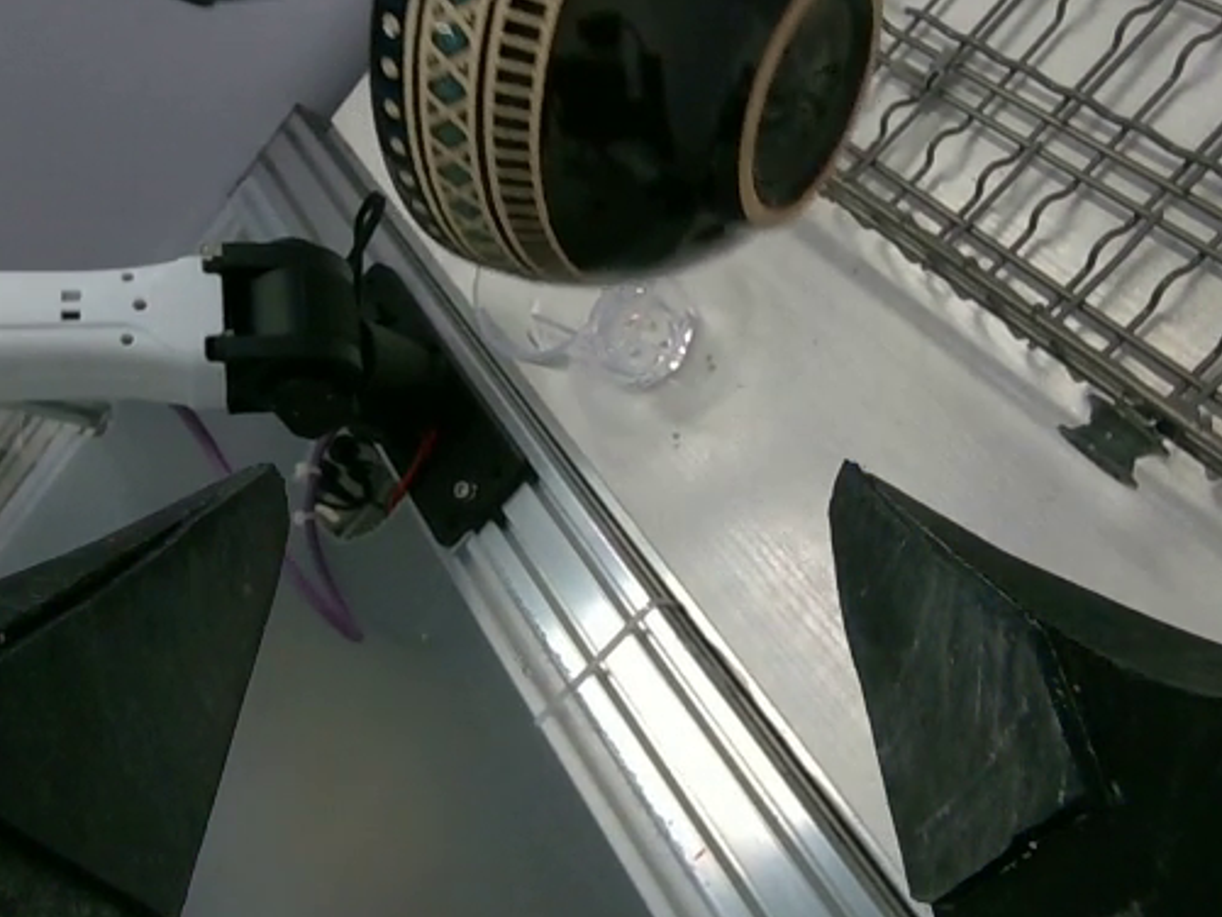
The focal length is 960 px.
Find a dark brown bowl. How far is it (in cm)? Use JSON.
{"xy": [620, 81], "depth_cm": 15.7}
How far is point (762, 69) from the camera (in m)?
0.161
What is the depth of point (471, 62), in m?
0.157
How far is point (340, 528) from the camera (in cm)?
59.5
